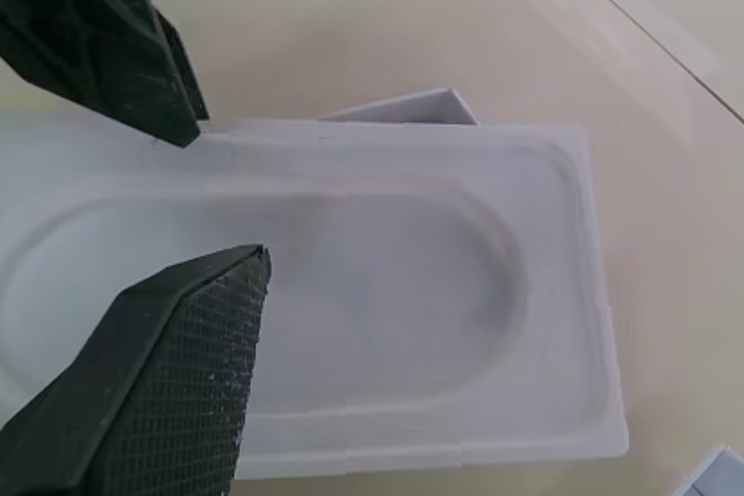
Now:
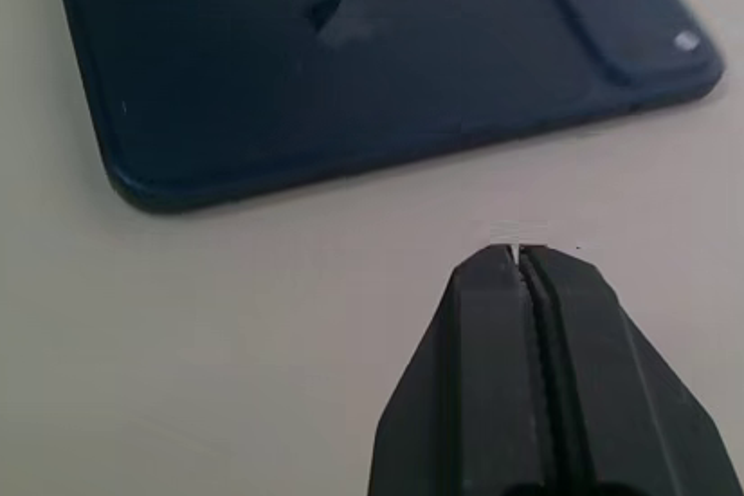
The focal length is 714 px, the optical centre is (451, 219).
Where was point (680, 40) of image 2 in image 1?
out of view
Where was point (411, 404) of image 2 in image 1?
on the gripper
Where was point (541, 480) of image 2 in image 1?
on the gripper
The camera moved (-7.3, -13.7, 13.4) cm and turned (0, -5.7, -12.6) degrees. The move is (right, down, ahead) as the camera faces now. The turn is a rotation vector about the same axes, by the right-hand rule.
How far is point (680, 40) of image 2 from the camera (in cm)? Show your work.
Same point in image 1: out of view, so can't triangulate
Depth ≈ 20.4 cm
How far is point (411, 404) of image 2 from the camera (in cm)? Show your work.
Same point in image 1: it moves with the camera, so can't triangulate
Depth ≈ 6.8 cm
